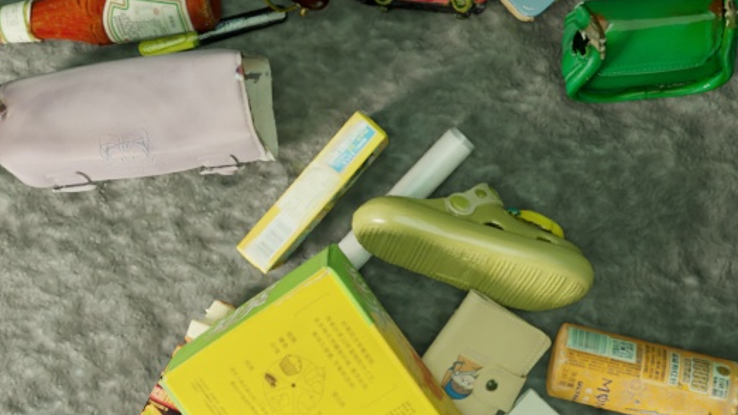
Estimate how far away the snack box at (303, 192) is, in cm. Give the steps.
Edge pixels: (375, 122), (249, 263)
Real size parallel to the image plane ≈ 14.7 cm
Size in the image = sqrt((375 - 249)^2 + (263 - 122)^2) = 189 px
Focal length ≈ 1290 px
Depth = focal length * real size / size in the image = 1290 * 14.7 / 189 = 100.3 cm
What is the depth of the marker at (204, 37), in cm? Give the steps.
Edge pixels: (138, 53), (288, 11)
Real size parallel to the image plane ≈ 12.6 cm
Size in the image = sqrt((288 - 138)^2 + (53 - 11)^2) = 156 px
Depth = focal length * real size / size in the image = 1290 * 12.6 / 156 = 104.2 cm
